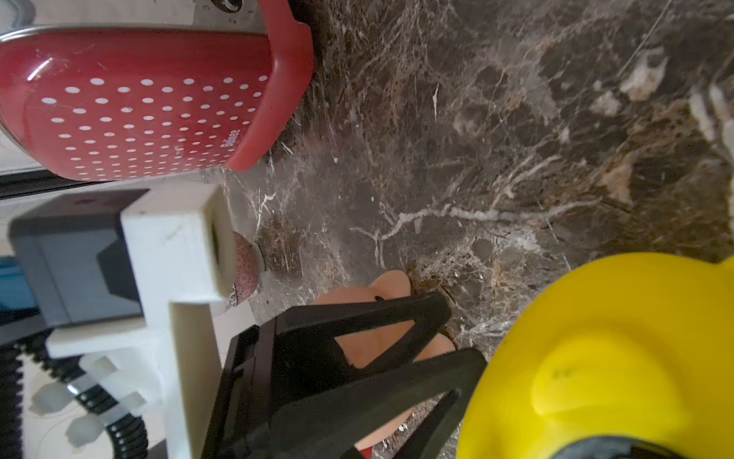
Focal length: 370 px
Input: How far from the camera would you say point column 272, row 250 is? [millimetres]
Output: 565
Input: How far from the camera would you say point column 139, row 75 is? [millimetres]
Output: 257
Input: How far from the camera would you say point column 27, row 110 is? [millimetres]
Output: 269
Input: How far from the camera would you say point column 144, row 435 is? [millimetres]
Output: 146
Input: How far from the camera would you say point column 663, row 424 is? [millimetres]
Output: 66
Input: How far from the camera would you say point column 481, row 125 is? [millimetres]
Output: 190
